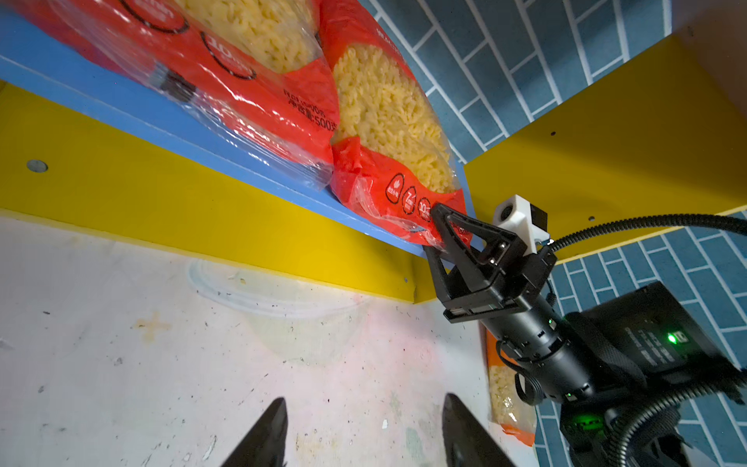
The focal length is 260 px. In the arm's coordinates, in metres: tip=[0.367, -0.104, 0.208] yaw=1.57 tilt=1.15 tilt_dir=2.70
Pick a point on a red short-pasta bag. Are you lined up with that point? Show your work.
Red short-pasta bag: at (392, 177)
Where the gripper would land if lowered vertically: (195, 410)
Gap right in the picture ≈ 0.039 m
Gap up in the picture ≈ 0.136 m
Picture right, in the arm's axes = (cos(yaw), sin(yaw)) = (cos(1.57), sin(1.57)) = (0.001, 1.000)
Picture up, in the arm's axes = (-sin(yaw), cos(yaw)) = (-1.000, 0.001)
Move = gap right * picture right + gap up * picture up = 0.039 * (0.001, 1.000) + 0.136 * (-1.000, 0.001) = (-0.136, 0.039) m
New position = tip + move = (0.367, -0.104) + (-0.136, 0.039) = (0.231, -0.065) m
Distance to move = sqrt((-0.136)^2 + 0.039^2) = 0.141 m
Lined up (within 0.02 m)? 0.141 >= 0.02, so no
